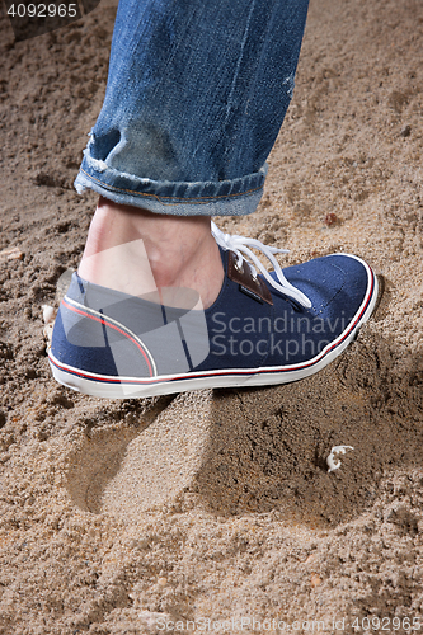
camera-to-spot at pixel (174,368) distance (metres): 0.587
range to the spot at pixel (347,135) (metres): 0.825
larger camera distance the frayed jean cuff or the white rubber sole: white rubber sole
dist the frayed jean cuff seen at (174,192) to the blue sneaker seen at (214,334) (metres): 0.152
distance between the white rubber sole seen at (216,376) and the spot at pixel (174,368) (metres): 0.043
